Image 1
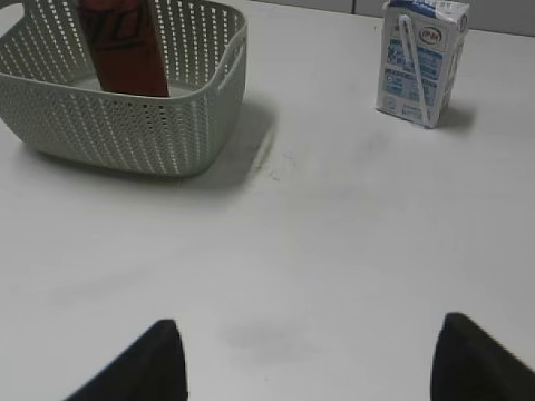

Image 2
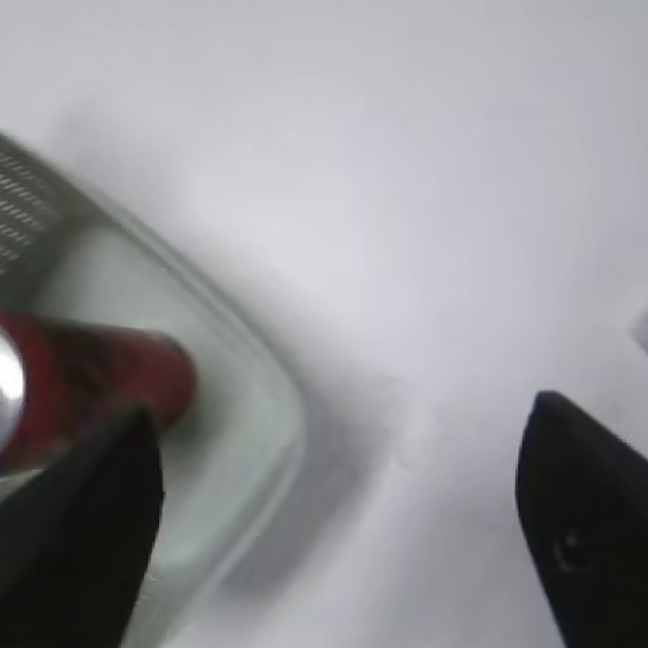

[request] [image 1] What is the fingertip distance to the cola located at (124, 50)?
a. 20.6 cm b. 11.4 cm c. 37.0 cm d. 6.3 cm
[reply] c
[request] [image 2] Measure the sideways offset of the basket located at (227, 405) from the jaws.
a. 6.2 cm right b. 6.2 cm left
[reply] b
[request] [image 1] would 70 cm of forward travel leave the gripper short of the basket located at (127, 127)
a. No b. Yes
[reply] a
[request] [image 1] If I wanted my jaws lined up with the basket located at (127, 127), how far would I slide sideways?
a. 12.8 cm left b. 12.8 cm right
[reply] a
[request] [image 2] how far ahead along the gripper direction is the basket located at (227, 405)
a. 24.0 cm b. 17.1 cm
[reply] a
